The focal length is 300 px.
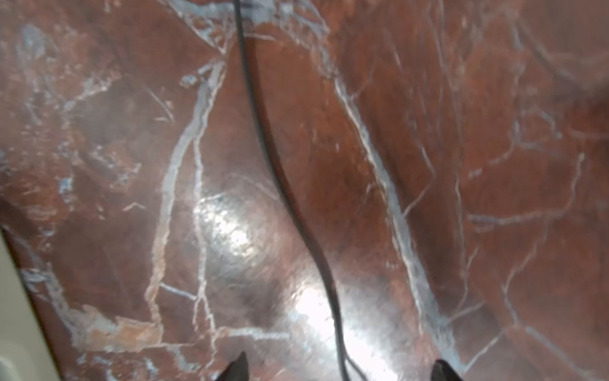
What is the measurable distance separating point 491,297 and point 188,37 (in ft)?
0.384

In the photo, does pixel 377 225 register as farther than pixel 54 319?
No

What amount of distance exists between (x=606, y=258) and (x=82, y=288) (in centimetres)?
17.5

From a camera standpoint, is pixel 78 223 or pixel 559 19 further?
pixel 78 223

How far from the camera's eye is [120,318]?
116mm

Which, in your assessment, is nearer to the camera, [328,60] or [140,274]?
[328,60]

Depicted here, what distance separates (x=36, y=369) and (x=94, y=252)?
2.02 inches

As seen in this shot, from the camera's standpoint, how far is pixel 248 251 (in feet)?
0.332

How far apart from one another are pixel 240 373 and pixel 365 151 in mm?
73

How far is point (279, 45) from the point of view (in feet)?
0.274

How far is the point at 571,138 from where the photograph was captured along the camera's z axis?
0.077 metres

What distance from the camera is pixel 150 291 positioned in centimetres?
11.1

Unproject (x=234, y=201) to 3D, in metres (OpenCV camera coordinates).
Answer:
(-0.021, 0.004, 0.097)

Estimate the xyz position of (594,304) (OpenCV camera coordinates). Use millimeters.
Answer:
(96, 35, 89)

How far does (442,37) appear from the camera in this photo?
0.076 meters

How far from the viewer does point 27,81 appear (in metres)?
0.096

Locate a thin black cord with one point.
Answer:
(277, 171)

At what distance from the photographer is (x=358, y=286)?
0.099 metres
